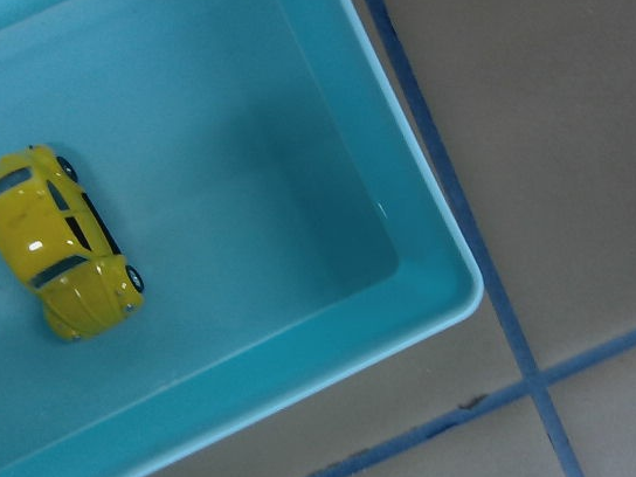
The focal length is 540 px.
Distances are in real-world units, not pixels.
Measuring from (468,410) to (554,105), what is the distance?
0.188m

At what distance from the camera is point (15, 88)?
11.99 inches

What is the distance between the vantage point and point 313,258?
31.1 centimetres

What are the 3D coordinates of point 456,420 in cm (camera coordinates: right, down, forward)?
(8.2, 10.7, 31.9)

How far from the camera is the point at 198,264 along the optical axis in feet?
1.014

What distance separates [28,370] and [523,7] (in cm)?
35.3

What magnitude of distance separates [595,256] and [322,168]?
172 millimetres

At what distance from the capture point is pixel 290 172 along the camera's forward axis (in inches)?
12.23

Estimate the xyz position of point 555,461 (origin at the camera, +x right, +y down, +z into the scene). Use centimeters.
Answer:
(14.3, 13.4, 32.2)

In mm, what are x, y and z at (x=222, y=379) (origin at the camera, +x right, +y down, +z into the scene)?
(-49, 73, 282)

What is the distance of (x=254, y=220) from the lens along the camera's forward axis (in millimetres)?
310

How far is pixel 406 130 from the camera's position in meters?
0.207

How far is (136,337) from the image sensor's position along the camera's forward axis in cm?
30.7

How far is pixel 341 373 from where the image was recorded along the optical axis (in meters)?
0.207

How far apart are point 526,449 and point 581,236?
13.1 centimetres

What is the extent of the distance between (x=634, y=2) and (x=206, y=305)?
1.020ft

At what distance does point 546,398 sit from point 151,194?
0.856 ft

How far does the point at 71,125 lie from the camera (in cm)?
30.6
